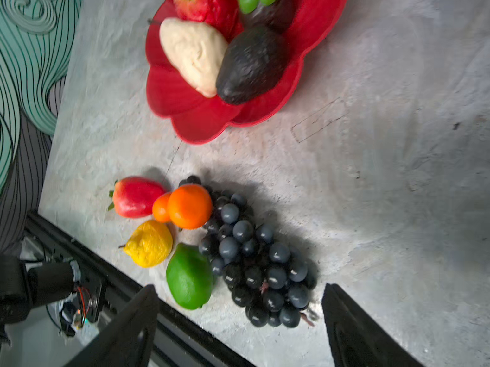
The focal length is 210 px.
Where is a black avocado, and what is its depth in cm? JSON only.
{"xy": [255, 60], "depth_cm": 20.1}
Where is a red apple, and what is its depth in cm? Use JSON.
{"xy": [208, 5], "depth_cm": 23.6}
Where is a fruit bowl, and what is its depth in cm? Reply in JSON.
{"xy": [200, 115], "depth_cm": 26.4}
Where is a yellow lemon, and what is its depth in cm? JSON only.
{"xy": [147, 247], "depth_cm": 26.4}
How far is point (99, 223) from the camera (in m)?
0.397
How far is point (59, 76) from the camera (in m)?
0.586
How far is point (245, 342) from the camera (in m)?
0.229
